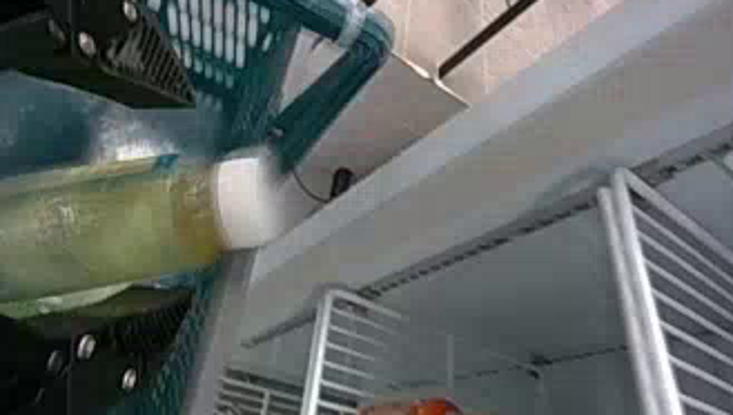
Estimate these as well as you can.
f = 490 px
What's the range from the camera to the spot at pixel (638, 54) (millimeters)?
226

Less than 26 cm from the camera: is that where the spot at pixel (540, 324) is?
no

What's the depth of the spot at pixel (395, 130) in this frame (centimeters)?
132.9

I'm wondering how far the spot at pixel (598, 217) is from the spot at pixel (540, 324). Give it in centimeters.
22.0

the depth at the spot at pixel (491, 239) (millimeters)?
379

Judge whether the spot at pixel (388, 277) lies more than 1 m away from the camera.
no

